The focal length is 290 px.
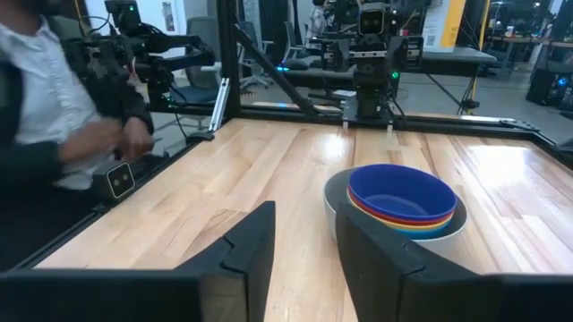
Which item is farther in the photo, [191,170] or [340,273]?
[191,170]

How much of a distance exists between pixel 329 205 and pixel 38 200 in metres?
0.422

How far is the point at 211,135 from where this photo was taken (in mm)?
654

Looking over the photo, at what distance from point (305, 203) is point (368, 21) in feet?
1.191

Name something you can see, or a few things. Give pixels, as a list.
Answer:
- light blue bowl [410,233]
- person [45,106]
- red bowl [393,219]

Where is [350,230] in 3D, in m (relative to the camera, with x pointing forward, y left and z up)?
(0.089, -0.021, -0.021)

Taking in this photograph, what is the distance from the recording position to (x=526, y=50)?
4050 millimetres

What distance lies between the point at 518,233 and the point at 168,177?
512 millimetres

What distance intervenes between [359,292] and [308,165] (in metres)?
0.448

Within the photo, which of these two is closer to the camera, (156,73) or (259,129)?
(259,129)

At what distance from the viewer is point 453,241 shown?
0.914 feet

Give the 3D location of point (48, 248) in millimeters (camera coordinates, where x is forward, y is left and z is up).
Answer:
(338, 276, -101)

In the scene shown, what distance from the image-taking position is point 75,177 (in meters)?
0.447

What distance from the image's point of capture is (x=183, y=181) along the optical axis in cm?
48.2

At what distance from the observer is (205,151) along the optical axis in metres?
0.587

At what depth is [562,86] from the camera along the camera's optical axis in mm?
3250

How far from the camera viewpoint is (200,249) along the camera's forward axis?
1.112 ft

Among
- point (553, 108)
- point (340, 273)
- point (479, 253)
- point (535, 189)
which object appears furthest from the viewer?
point (553, 108)
